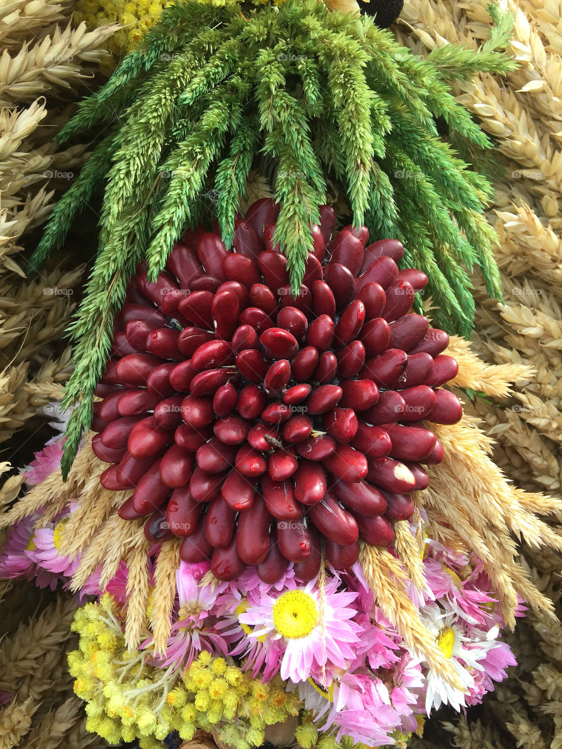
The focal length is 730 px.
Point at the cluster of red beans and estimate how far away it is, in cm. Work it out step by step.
Location: (272, 400)
Edges: (146, 535), (401, 244)
Size in pixels = √((401 - 146)² + (535 - 244)²) = 387 px
Actual size ≈ 9.7 cm
Depth = focal length × actual size / size in pixels = 730 × 9.7 / 387 = 18.3 cm
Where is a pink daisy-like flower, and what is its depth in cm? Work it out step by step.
Location: (307, 627)
Edges: (241, 613), (358, 639)
Size in pixels = √((358 - 241)² + (639 - 613)²) = 120 px
Actual size ≈ 3.0 cm
Depth = focal length × actual size / size in pixels = 730 × 3.0 / 120 = 18.2 cm
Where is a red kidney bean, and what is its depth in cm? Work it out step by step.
Location: (253, 533)
Edges: (250, 564), (257, 497)
Size in pixels = √((257 - 250)² + (564 - 497)²) = 67 px
Actual size ≈ 1.6 cm
Depth = focal length × actual size / size in pixels = 730 × 1.6 / 67 = 17.4 cm
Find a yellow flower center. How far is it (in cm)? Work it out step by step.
Location: (295, 614)
Edges: (291, 639), (298, 590)
Size in pixels = √((298 - 291)² + (639 - 590)²) = 49 px
Actual size ≈ 1.2 cm
Depth = focal length × actual size / size in pixels = 730 × 1.2 / 49 = 17.9 cm
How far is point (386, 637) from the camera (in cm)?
19.3
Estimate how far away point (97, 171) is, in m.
0.219
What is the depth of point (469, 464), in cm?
19.5
